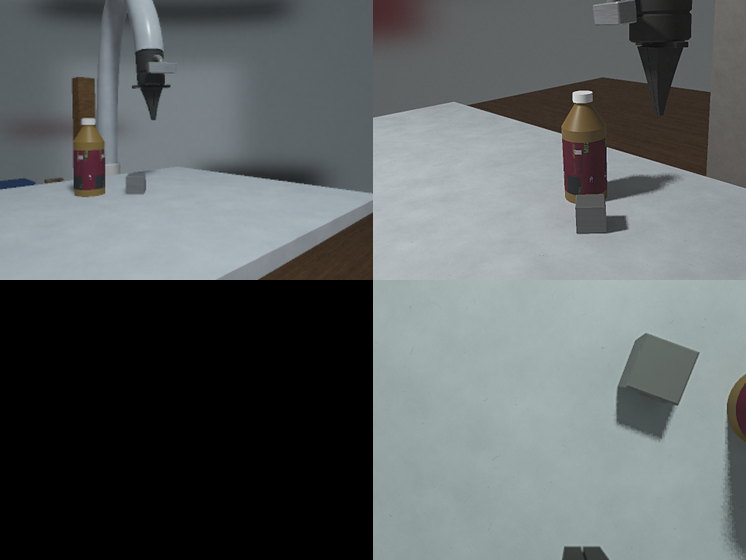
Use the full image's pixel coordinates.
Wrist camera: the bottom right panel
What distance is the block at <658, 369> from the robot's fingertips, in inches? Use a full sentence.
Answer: The distance from the fingertips to the block at <658, 369> is 6.1 inches.
